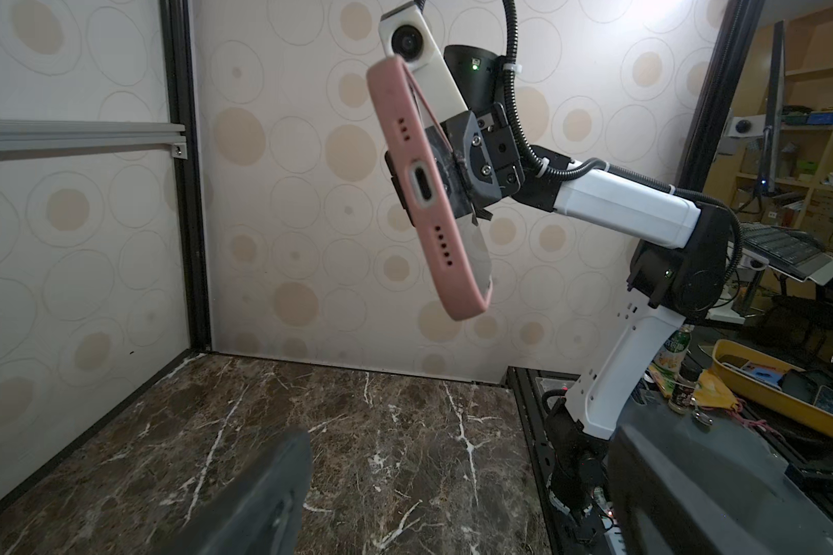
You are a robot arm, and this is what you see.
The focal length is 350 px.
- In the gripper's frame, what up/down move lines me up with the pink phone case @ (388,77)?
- 0.084 m up
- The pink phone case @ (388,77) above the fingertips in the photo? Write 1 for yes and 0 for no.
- 1
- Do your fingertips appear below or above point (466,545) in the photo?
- above
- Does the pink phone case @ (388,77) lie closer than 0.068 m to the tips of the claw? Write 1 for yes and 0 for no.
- 0
